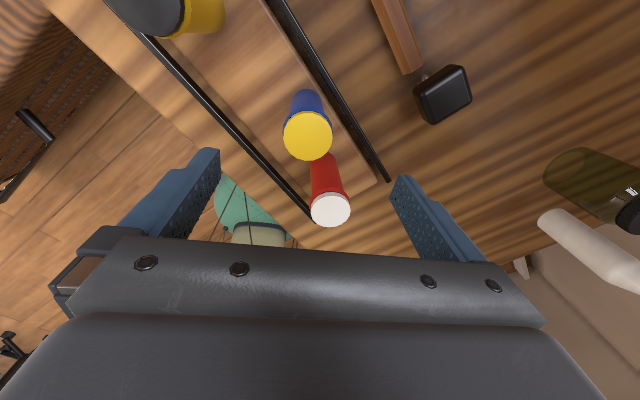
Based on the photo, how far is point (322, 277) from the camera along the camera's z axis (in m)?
0.060

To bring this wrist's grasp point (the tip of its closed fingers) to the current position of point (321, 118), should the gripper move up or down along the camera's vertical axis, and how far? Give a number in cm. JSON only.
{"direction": "up", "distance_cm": 6.0}

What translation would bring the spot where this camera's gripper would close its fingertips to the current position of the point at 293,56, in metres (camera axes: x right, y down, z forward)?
(-0.029, -0.167, 0.150)

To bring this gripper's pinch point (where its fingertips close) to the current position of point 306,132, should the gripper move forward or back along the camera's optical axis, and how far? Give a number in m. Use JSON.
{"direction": "forward", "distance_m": 0.075}

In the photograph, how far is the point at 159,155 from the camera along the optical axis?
1282 mm

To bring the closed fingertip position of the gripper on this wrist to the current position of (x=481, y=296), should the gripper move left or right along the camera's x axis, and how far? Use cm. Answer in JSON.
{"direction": "right", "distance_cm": 4.9}

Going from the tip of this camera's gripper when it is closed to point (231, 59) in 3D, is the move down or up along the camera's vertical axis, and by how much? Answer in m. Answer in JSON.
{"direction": "up", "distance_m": 0.162}

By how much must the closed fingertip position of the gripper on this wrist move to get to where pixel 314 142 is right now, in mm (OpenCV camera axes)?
(0, -41, 81)

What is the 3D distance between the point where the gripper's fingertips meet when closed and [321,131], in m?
0.090

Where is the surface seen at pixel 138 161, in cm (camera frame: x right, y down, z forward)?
(-98.9, -21.0, 129.4)

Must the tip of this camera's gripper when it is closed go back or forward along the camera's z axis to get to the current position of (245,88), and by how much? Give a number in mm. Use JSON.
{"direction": "forward", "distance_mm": 168}

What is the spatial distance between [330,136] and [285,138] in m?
0.044

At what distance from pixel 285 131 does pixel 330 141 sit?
4.4 cm

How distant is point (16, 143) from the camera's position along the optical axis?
0.908 metres

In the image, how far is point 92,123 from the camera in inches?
45.98

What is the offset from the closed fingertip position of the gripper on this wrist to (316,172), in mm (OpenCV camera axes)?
(0, -23, 180)

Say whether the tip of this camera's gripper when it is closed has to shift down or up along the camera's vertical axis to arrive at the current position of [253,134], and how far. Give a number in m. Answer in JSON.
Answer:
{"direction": "up", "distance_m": 0.083}

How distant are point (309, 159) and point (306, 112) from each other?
46mm

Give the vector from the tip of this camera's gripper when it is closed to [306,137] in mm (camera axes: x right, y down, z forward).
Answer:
(-8, -45, 77)

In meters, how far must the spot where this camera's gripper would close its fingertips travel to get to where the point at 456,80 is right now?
0.259
